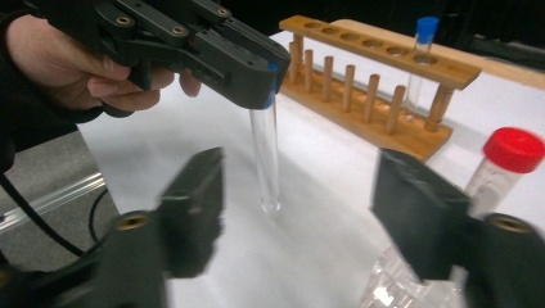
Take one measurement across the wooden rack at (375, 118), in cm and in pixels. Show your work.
True span: about 10.4 cm
Edge pixels: (353, 131), (382, 40)
Apparent span = sqrt((382 - 353)^2 + (131 - 40)^2) = 96 px
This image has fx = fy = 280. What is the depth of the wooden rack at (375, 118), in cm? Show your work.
Distance from the camera = focal length * true span / apparent span = 280 * 10.4 / 96 = 30.3 cm
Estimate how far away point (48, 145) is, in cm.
137.9
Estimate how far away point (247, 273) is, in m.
0.22
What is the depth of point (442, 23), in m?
1.44
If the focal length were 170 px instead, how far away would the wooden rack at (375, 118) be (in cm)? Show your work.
Distance from the camera = focal length * true span / apparent span = 170 * 10.4 / 96 = 18.4 cm
